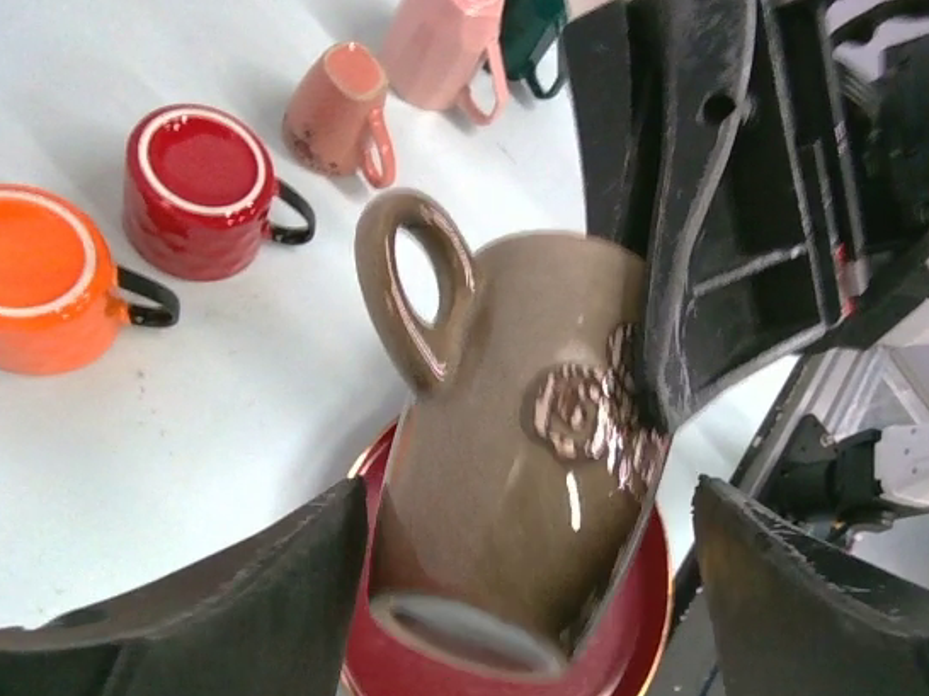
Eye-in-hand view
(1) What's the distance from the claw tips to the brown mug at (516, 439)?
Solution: 23mm
